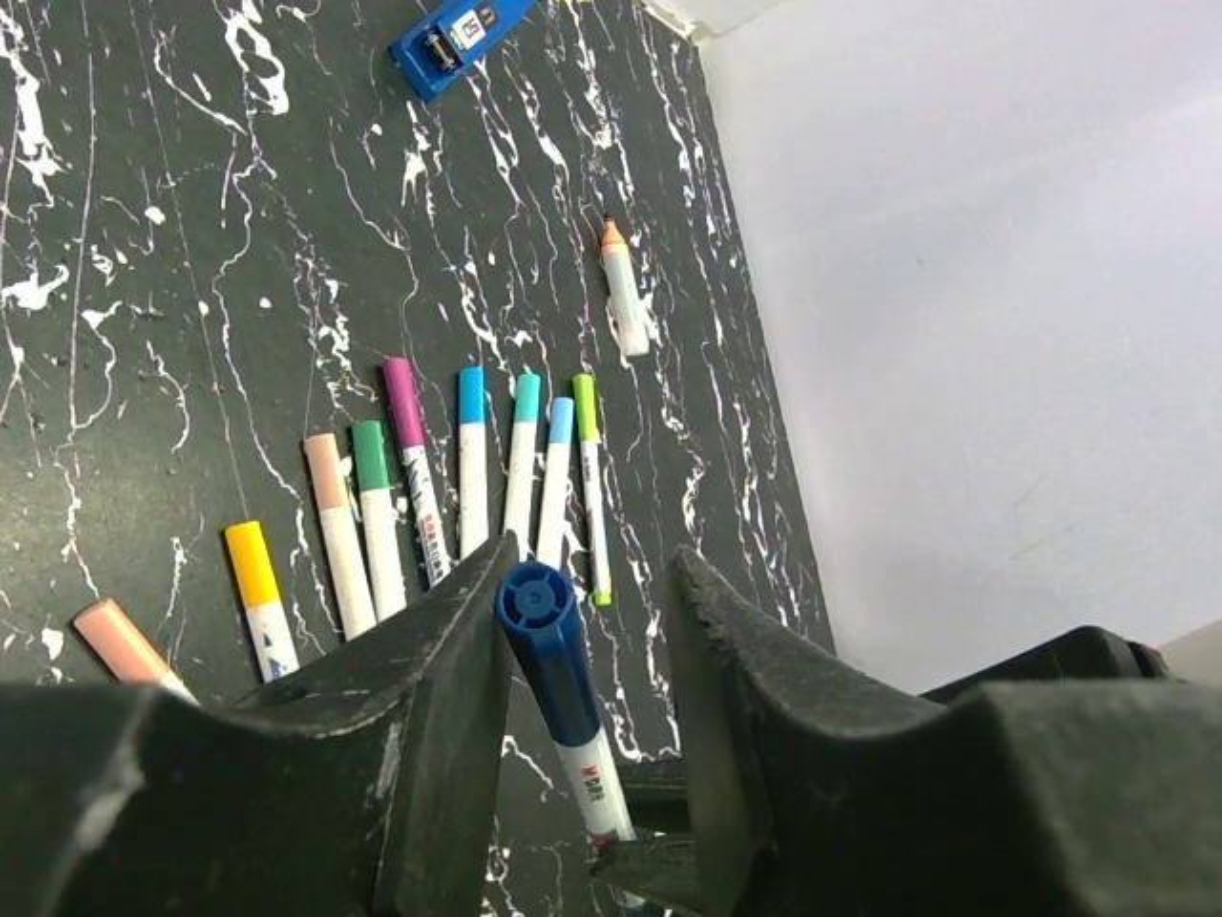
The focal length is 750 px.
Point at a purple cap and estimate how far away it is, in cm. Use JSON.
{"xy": [396, 371], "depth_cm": 34.2}
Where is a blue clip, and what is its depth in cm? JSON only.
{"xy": [461, 29], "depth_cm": 38.5}
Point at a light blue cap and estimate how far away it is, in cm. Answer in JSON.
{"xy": [562, 409], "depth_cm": 44.3}
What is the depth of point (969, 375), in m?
0.706
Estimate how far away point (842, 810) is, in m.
0.051
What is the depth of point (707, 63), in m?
0.796
